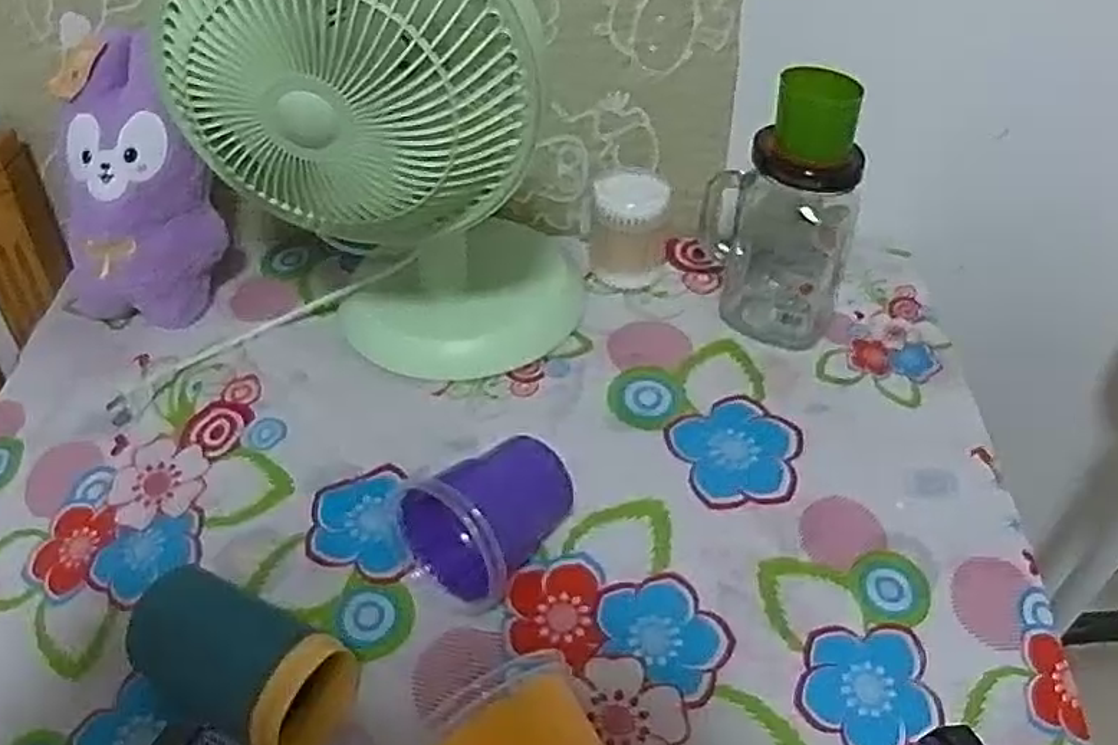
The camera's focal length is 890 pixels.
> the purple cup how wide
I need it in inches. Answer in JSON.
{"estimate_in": 2.4}
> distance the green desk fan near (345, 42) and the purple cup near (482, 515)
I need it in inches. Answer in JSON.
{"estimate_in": 9.1}
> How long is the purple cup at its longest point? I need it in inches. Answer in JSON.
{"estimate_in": 3.7}
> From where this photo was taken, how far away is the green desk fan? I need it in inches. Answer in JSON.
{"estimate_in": 13.9}
